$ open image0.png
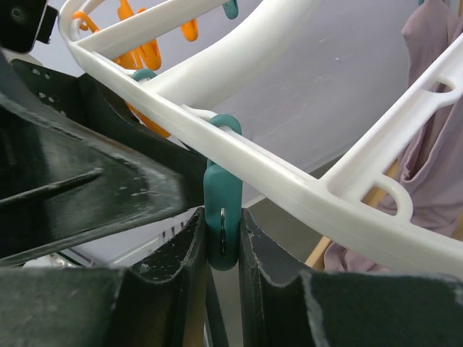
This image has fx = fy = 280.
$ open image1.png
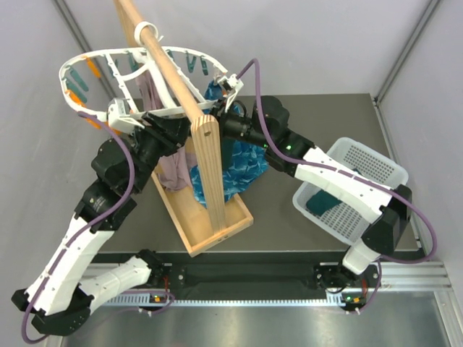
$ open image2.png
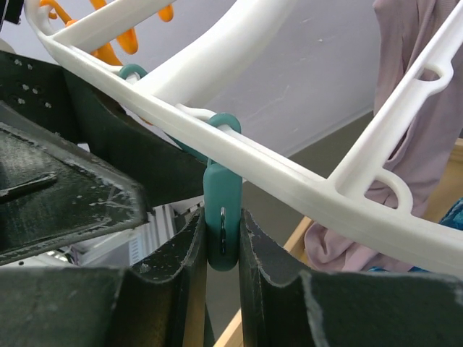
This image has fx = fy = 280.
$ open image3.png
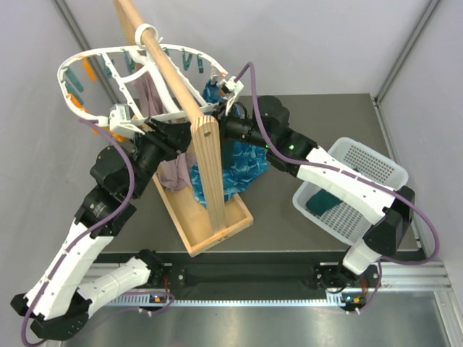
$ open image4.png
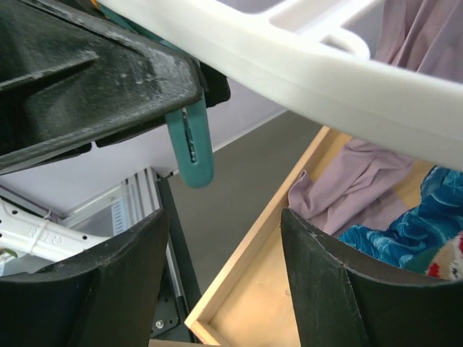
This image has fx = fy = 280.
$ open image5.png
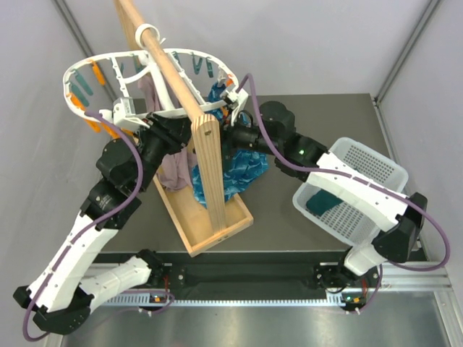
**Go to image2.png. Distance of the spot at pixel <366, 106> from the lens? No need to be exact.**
0.74 m

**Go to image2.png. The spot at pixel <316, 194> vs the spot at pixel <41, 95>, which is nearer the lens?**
the spot at pixel <316, 194>

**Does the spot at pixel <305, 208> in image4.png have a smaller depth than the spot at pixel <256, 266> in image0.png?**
no

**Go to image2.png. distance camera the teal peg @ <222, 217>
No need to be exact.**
0.12 m

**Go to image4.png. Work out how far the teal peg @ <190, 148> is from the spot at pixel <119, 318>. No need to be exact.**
0.06 m

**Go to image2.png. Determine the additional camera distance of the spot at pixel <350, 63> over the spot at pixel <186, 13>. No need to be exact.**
0.15 m

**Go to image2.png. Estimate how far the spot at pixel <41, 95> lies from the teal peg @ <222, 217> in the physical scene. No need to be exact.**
0.13 m

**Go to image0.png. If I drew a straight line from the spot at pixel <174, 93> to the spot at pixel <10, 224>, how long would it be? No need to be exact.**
0.09 m

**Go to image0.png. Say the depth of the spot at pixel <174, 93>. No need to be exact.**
0.14 m

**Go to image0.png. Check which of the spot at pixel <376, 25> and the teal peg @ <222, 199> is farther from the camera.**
the spot at pixel <376, 25>

